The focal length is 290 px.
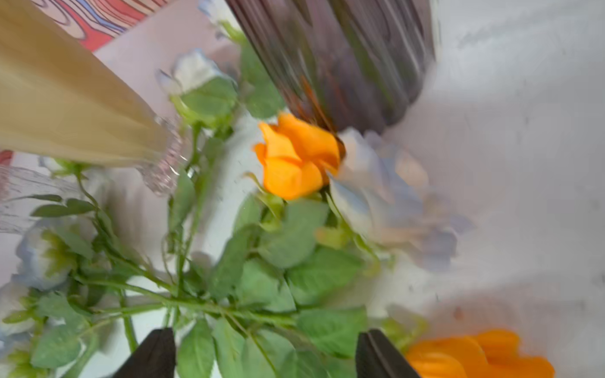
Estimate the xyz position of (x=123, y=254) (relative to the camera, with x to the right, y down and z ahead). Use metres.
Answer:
(-0.201, 0.068, 0.304)

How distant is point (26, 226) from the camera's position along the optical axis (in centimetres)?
34.6

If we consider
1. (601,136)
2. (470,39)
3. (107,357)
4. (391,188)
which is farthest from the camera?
(107,357)

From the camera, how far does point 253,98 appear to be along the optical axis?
286mm

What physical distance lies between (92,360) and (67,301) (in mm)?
68

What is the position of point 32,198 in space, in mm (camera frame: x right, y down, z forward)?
(-335, 11, 324)

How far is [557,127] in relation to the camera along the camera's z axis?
0.182m

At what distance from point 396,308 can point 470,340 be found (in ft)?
0.175

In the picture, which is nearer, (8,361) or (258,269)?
(258,269)

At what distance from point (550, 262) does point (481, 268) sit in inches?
1.20

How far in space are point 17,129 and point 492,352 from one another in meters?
0.301

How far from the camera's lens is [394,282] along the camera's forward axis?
0.199 m

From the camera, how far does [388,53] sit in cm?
17.1

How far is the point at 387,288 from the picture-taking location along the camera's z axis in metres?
0.200

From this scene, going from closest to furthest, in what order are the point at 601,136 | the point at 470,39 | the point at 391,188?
the point at 391,188
the point at 601,136
the point at 470,39

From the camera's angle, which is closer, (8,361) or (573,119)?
(573,119)

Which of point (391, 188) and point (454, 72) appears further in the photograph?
point (454, 72)

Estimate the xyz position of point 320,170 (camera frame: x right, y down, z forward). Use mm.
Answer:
(11, -12, 199)

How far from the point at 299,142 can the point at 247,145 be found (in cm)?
9.9

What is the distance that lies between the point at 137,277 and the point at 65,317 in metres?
0.085

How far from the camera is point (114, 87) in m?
0.222

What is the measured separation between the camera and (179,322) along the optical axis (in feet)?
0.804

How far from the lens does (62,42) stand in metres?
0.184
